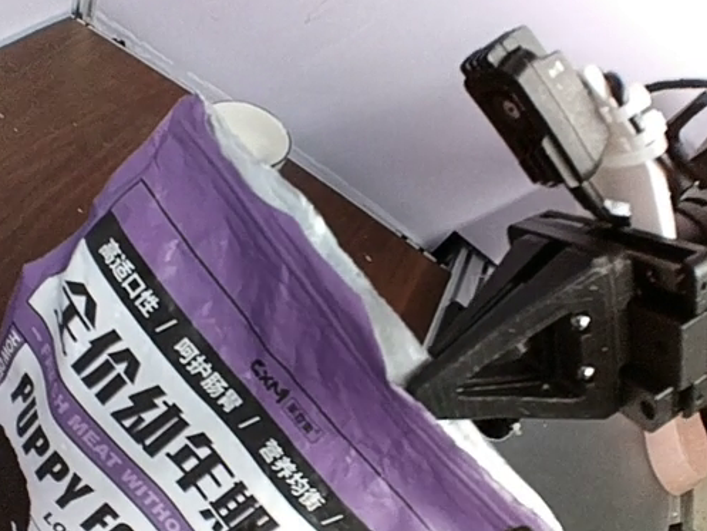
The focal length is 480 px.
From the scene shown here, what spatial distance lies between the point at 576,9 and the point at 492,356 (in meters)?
0.46

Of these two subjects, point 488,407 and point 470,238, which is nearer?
point 488,407

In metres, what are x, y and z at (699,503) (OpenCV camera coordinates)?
(0.611, 0.411, 0.618)

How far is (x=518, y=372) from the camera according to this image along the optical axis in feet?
0.56

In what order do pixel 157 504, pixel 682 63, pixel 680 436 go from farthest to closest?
pixel 680 436 → pixel 682 63 → pixel 157 504

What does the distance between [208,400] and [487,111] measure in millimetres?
146

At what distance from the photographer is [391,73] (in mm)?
560

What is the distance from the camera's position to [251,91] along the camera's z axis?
0.65m

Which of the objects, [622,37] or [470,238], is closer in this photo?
[622,37]

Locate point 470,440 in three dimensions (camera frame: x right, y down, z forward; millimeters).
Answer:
(42, 62, 160)

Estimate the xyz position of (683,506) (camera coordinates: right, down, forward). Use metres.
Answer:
(0.538, 0.385, 0.582)

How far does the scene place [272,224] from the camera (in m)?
0.17

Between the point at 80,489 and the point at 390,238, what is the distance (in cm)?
49.8

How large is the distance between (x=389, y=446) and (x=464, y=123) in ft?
1.58

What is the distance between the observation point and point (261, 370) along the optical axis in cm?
17.6

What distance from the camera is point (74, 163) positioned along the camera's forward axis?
1.531 ft

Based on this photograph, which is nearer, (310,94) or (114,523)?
(114,523)

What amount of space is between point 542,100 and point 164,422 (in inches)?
6.78

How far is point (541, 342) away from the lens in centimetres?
17.0

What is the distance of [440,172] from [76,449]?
0.55 m

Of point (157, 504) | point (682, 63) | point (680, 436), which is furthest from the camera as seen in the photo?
point (680, 436)

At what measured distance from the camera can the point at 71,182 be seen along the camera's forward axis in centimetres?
45.2

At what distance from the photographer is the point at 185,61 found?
0.66 meters
